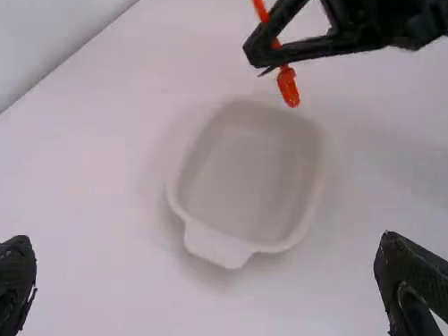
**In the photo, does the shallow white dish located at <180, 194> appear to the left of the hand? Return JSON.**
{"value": true}

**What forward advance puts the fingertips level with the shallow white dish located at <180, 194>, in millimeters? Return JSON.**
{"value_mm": 226}

